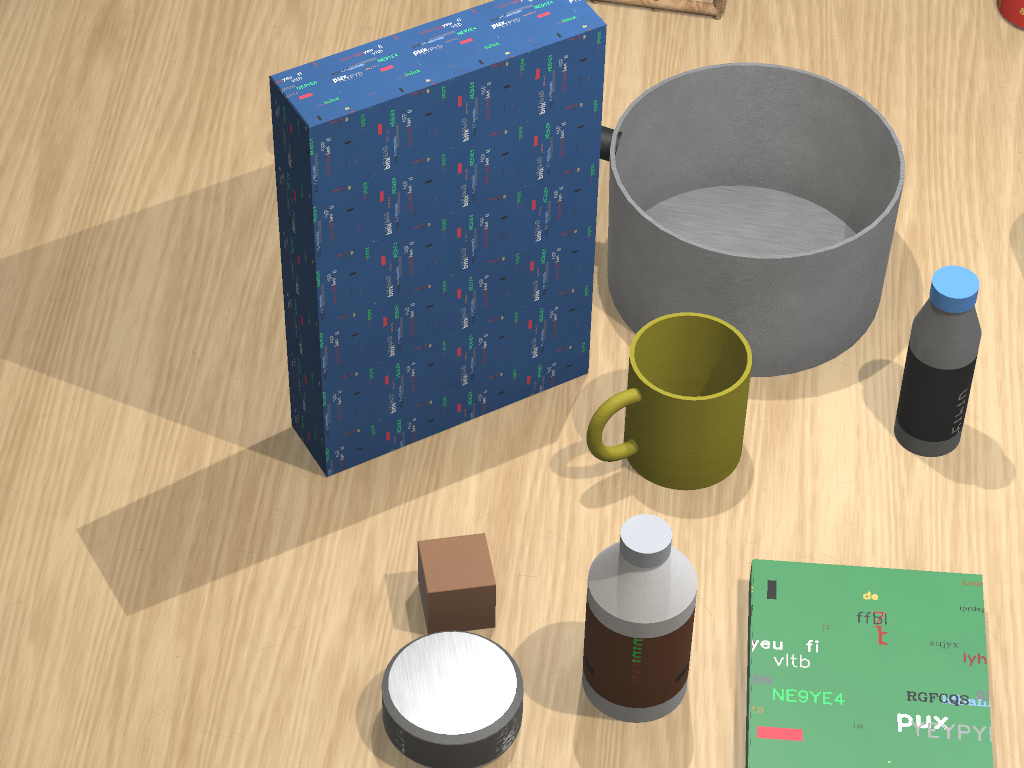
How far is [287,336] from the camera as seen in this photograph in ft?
5.653

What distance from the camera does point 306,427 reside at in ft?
5.767

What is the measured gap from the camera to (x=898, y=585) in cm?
166.8

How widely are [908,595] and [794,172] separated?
39.6cm

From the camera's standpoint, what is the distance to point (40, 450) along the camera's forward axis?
1.770 m

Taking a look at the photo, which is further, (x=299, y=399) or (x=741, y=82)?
(x=741, y=82)

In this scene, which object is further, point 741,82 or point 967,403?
point 741,82

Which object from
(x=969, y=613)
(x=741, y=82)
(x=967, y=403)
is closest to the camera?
(x=969, y=613)

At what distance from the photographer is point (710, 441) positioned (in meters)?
1.724

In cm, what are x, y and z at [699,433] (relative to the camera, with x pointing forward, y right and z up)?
(171.5, 12.0, -3.2)

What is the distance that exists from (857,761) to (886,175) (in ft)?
1.514

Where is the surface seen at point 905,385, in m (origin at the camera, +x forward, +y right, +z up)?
(1.752, 0.258, -0.001)

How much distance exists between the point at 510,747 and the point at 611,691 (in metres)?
0.070

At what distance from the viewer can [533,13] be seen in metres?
1.612

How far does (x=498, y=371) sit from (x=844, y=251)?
242 mm

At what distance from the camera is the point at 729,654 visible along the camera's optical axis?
166.1 cm

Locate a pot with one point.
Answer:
[754,196]

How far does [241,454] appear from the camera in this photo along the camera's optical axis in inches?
69.69
